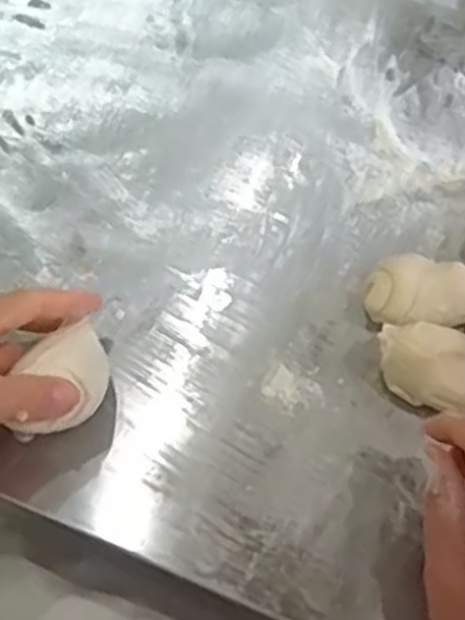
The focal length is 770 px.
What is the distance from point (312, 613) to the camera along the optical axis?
43.2 centimetres

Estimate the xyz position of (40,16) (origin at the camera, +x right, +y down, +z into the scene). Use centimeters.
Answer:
(-15.3, -23.3, 59.4)

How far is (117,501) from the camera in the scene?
1.479 feet

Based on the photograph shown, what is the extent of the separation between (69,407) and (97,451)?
0.207ft

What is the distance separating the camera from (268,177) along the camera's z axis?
0.53 m

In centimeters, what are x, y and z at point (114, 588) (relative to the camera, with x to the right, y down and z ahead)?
(-7.8, 18.1, 53.0)

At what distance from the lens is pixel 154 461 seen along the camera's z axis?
0.46 meters

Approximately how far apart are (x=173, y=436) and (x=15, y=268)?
153 millimetres

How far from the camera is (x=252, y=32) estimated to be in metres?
0.58

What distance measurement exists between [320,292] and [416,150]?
0.432ft

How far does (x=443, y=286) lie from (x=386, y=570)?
16.3 cm

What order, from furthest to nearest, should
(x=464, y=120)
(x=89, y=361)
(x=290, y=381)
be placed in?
(x=464, y=120) > (x=290, y=381) > (x=89, y=361)

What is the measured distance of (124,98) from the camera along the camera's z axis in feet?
1.83

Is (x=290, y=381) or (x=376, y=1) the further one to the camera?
(x=376, y=1)

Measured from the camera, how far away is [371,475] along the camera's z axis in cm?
45.7

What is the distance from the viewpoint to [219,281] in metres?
0.50

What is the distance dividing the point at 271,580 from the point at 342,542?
0.147ft

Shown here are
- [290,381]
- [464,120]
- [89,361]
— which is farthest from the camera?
[464,120]

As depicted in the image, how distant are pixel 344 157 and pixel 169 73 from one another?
0.15 meters

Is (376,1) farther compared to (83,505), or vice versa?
(376,1)

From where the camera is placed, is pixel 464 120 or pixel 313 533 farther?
pixel 464 120

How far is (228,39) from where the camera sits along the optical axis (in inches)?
22.76

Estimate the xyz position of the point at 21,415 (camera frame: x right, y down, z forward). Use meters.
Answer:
(-0.104, 0.051, 0.388)
